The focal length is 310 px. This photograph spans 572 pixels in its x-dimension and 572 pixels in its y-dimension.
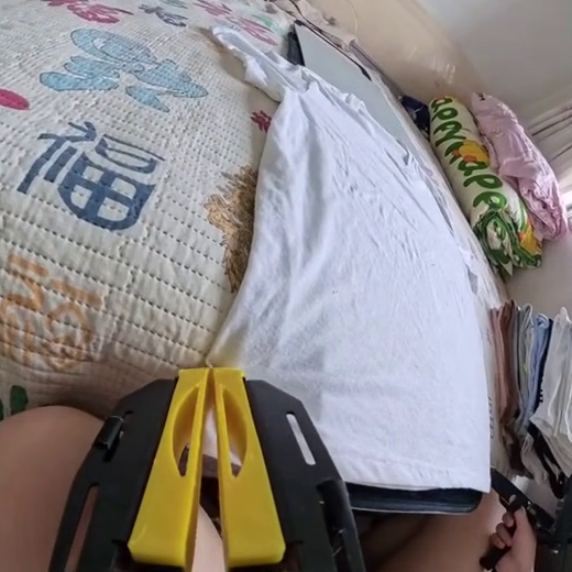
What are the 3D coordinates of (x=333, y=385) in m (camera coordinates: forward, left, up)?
(0.305, -0.051, -0.098)

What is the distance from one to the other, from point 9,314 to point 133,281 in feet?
0.339

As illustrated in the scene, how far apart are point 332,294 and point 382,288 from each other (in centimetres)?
12.8

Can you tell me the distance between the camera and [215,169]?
361 millimetres

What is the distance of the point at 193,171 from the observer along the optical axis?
327 millimetres

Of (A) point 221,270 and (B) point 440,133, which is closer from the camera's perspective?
(A) point 221,270

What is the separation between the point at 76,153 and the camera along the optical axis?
0.233 metres

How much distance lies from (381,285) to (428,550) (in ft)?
2.347

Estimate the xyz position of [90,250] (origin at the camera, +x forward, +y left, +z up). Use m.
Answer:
(0.208, 0.146, 0.035)

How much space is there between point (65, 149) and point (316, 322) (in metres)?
0.296

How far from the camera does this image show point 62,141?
229 millimetres

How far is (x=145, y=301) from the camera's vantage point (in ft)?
0.745

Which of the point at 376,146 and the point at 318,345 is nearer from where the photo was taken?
the point at 318,345

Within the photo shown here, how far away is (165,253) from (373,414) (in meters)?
0.276

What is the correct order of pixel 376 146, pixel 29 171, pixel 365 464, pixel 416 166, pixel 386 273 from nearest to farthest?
pixel 29 171, pixel 365 464, pixel 386 273, pixel 376 146, pixel 416 166

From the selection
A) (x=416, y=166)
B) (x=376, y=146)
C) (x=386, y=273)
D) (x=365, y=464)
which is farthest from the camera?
(x=416, y=166)

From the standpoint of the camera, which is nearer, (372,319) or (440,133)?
(372,319)

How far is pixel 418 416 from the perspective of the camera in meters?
0.398

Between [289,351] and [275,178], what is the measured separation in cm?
23.2

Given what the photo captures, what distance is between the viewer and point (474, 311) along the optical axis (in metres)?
0.814

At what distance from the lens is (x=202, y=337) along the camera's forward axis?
255 mm

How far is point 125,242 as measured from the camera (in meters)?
0.227

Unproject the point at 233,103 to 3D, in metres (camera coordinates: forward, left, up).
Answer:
(0.471, 0.068, 0.301)
